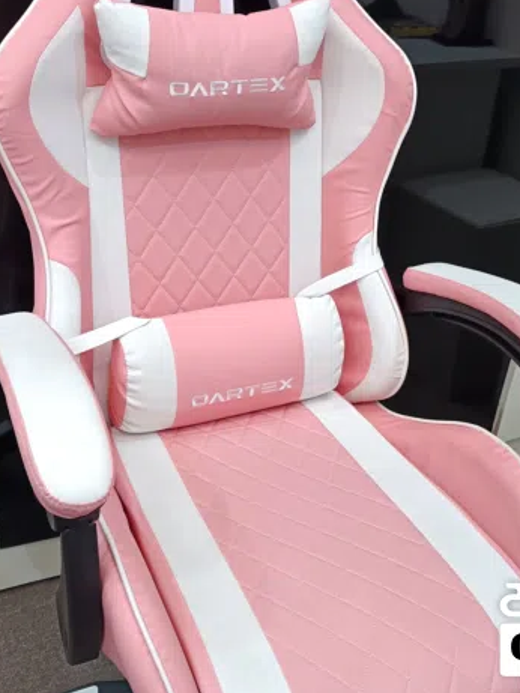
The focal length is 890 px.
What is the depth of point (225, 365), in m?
1.111
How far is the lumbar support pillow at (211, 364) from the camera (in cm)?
116.4
